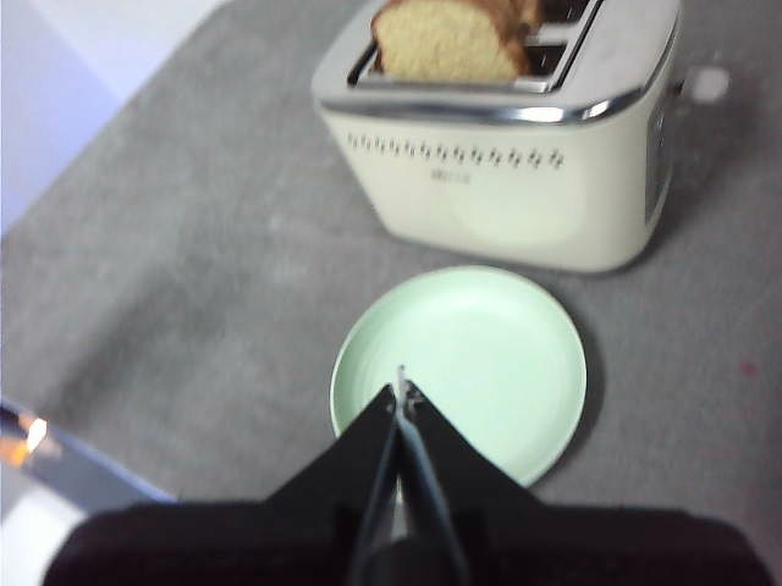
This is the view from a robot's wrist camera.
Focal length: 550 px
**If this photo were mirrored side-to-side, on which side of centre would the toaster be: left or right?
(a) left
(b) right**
a

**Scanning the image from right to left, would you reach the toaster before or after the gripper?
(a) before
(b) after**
a

